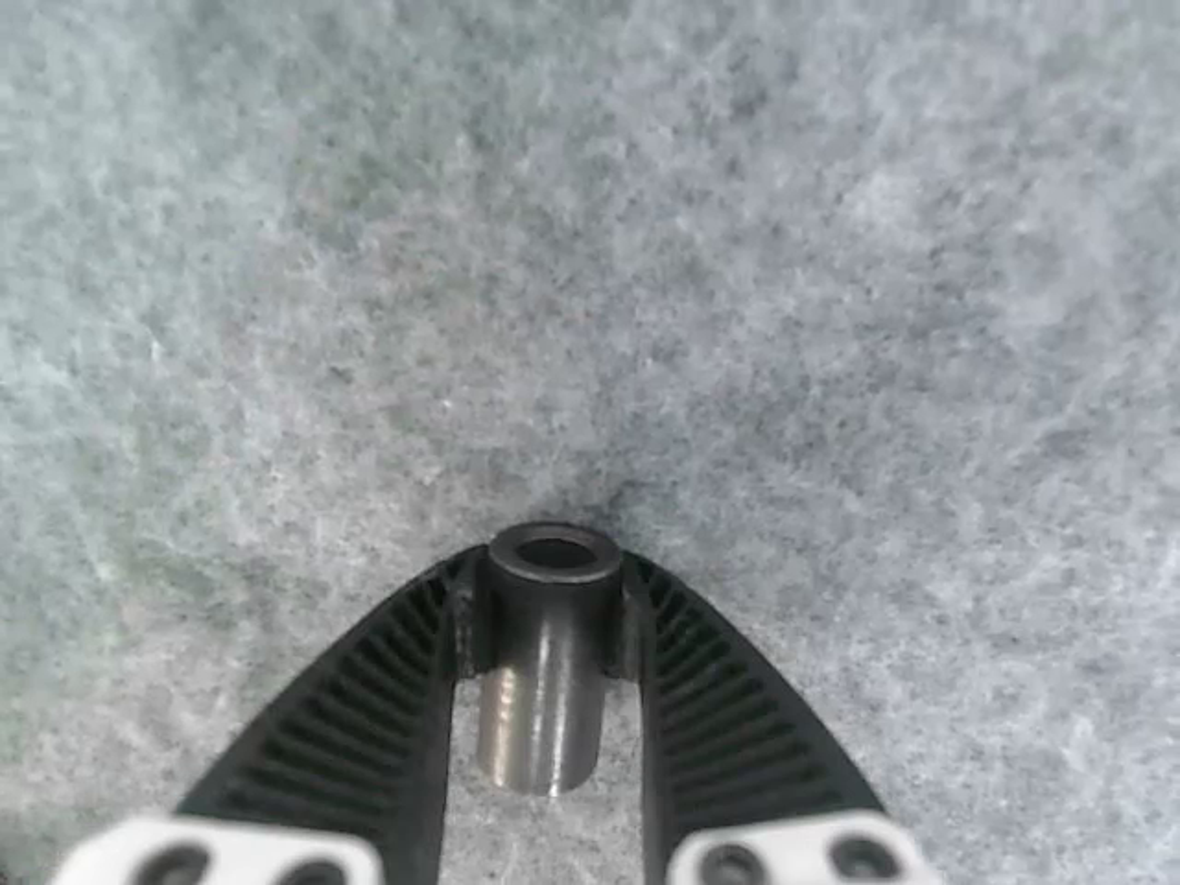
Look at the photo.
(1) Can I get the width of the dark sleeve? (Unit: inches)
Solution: About 0.6 inches.
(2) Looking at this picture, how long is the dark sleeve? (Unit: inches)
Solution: About 1.5 inches.
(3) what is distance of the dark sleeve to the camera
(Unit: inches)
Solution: About 4.4 inches.
